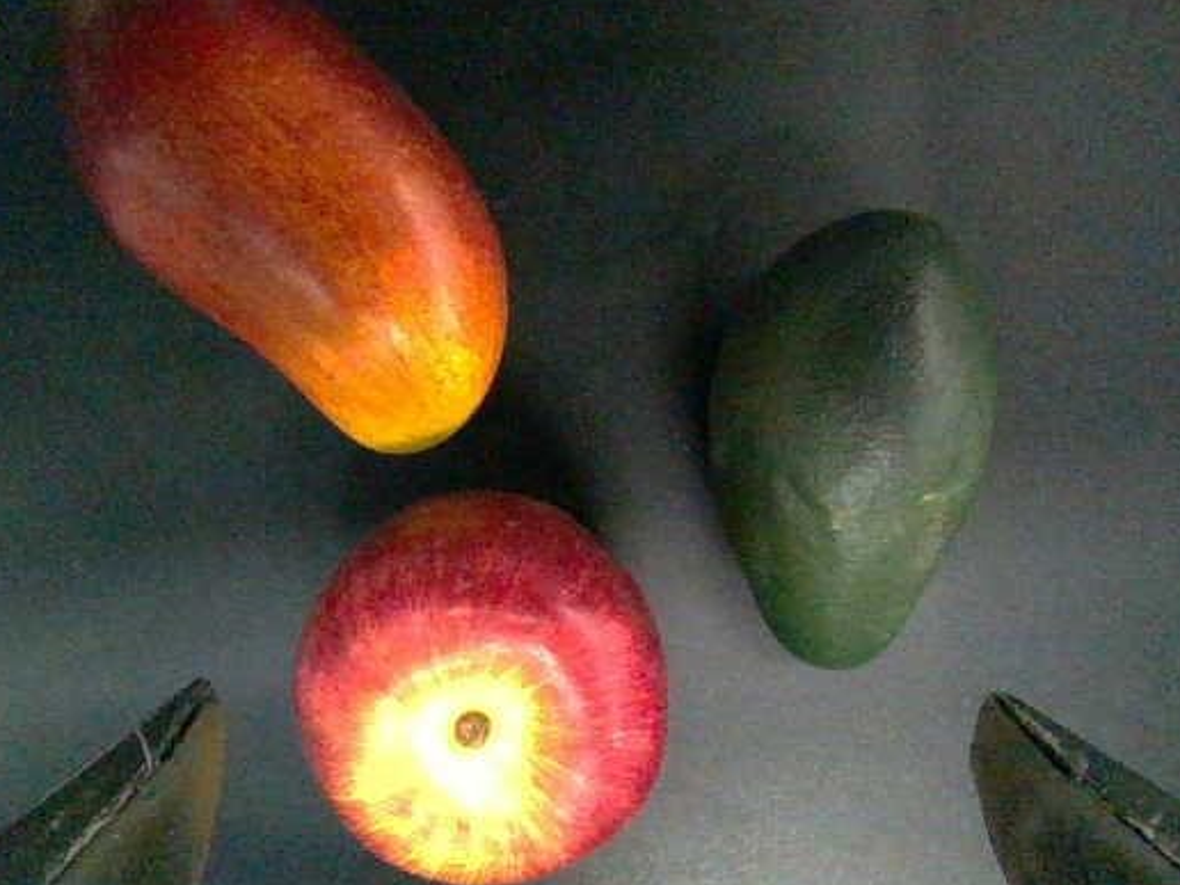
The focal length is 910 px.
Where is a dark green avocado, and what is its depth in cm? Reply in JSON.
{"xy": [854, 437], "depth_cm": 17.1}
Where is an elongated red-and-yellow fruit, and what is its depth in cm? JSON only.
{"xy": [296, 186], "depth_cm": 17.1}
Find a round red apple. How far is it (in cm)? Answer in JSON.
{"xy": [481, 689], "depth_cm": 16.4}
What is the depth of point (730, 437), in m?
0.192
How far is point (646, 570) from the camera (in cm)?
23.3
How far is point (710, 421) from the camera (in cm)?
20.6
